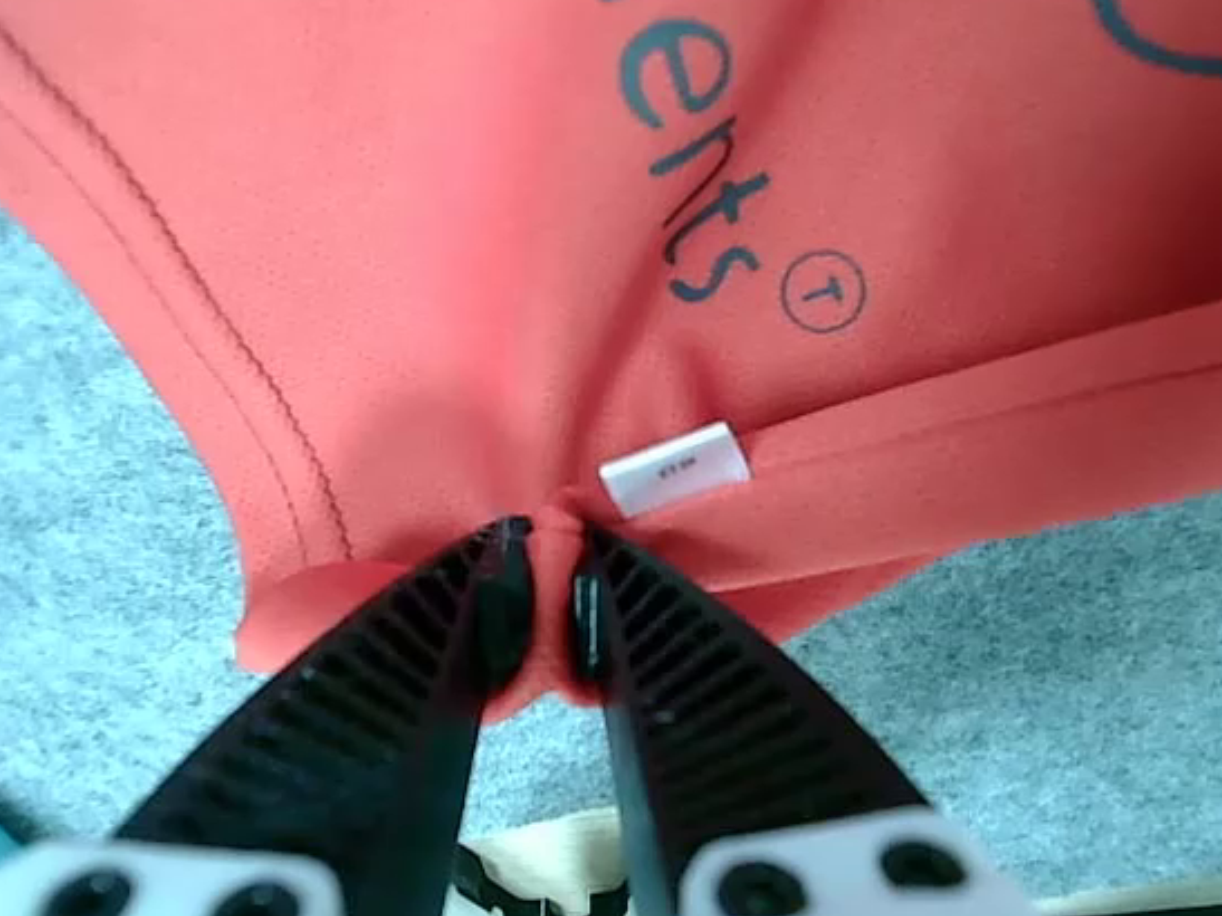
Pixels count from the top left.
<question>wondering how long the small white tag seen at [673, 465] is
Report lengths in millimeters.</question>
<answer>Tip to tip, the small white tag seen at [673, 465] measures about 20 millimeters.</answer>
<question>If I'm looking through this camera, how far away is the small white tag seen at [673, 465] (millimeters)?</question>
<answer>The distance from the camera to the small white tag seen at [673, 465] is 146 millimeters.</answer>
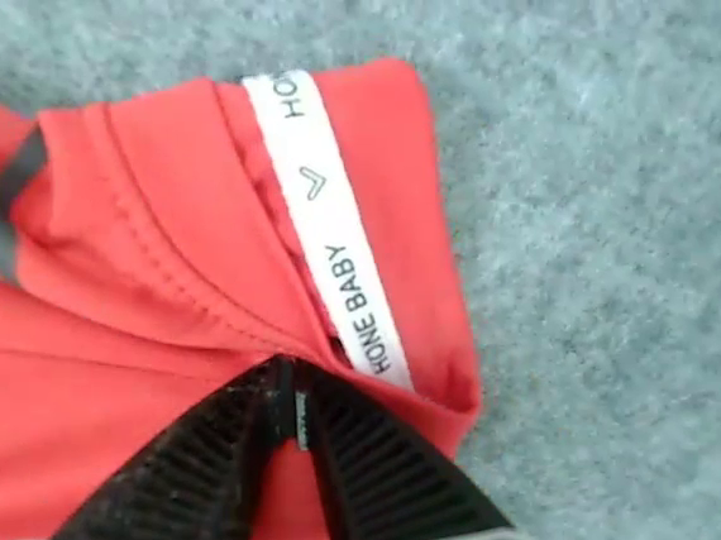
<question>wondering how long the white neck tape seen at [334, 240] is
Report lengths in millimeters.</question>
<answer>Tip to tip, the white neck tape seen at [334, 240] measures about 63 millimeters.</answer>
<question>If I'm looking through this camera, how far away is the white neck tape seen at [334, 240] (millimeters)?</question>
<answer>The distance from the camera to the white neck tape seen at [334, 240] is 110 millimeters.</answer>
